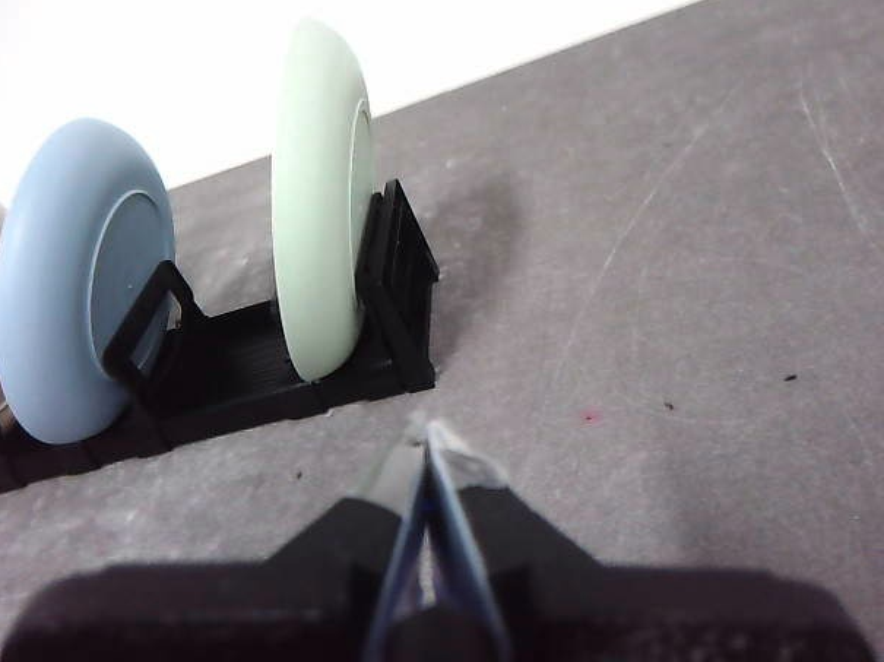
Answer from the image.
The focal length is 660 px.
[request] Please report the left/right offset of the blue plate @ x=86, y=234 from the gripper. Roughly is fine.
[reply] 178 mm to the left
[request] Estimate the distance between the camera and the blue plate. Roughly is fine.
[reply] 347 mm
